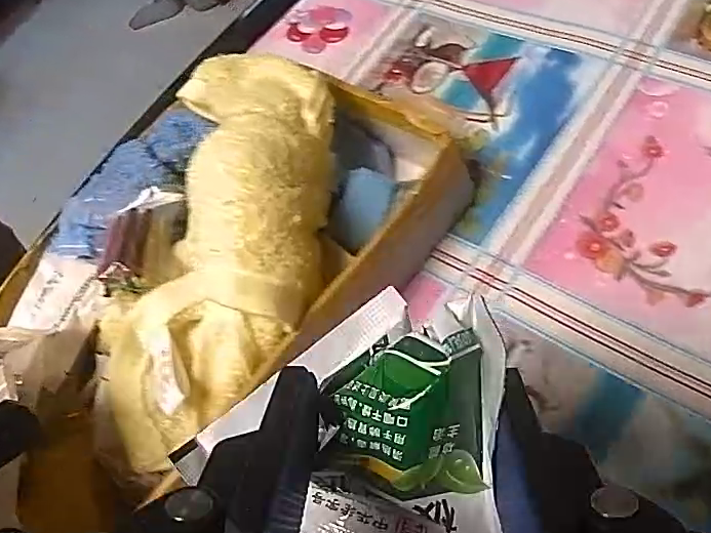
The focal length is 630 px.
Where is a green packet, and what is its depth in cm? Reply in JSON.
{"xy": [408, 401], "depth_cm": 10.8}
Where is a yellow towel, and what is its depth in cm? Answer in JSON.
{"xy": [192, 345], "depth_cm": 23.1}
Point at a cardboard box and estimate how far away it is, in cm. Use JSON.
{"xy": [61, 493], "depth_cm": 22.6}
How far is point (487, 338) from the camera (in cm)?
11.1
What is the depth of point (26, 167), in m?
2.011
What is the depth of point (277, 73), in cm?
28.2
